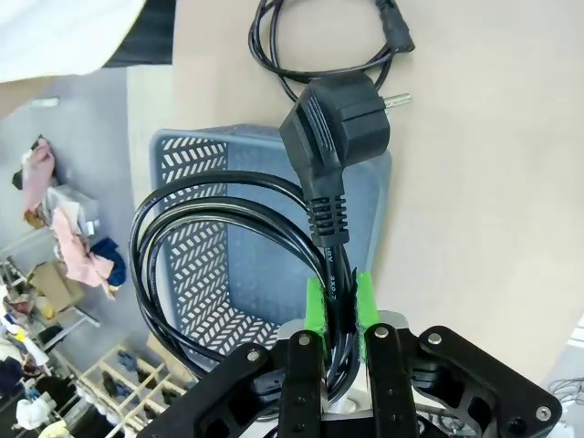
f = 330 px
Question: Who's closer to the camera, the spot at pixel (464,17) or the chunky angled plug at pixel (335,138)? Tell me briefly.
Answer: It looks like the chunky angled plug at pixel (335,138) is nearer.

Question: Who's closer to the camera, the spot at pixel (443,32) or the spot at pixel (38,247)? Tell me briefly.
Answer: It looks like the spot at pixel (443,32) is nearer.

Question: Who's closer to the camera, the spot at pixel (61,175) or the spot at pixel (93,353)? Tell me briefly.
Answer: It looks like the spot at pixel (61,175) is nearer.

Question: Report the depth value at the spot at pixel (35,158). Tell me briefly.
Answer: I'd say 1.96 m.

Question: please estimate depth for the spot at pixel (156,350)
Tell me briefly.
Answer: Estimated at 2.31 m.

